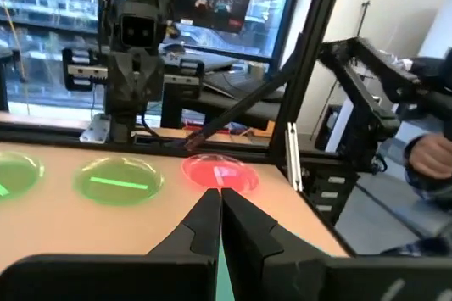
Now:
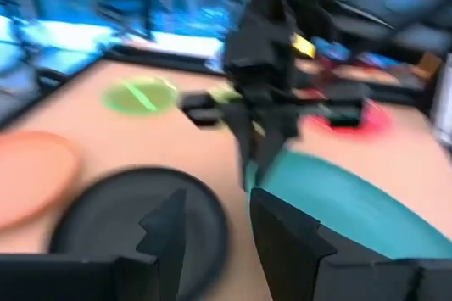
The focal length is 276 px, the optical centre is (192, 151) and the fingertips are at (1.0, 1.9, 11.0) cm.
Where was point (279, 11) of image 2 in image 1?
[156, 84]
